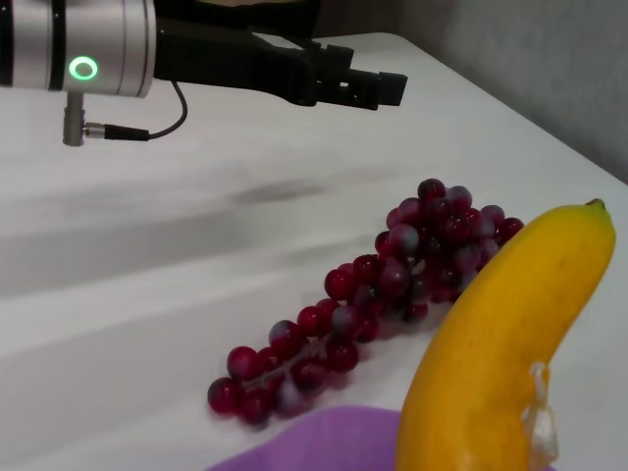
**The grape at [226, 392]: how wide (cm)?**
1.7 centimeters

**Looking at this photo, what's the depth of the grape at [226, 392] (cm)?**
31.2 centimeters

